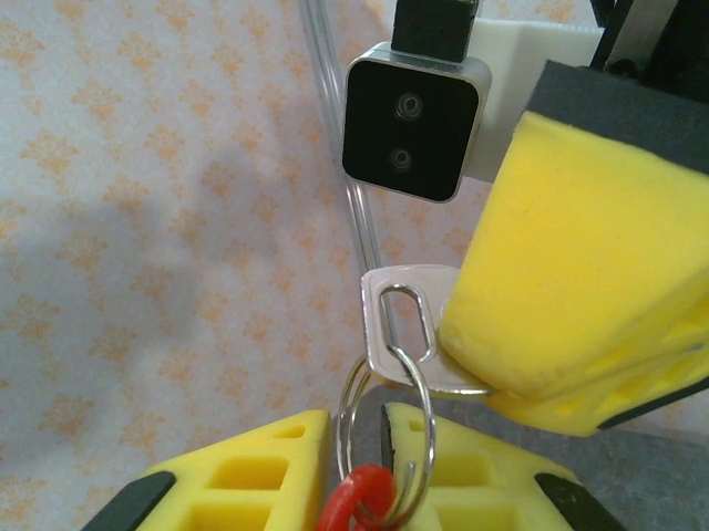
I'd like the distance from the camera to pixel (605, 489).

Approximately 20.0in

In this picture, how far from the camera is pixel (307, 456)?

Approximately 2.7in

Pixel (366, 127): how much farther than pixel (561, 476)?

Approximately 3.0in

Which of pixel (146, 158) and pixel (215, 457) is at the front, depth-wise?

Pixel (215, 457)

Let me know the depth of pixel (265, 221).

Approximately 29.0in

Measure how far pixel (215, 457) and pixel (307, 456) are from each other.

Approximately 0.6in

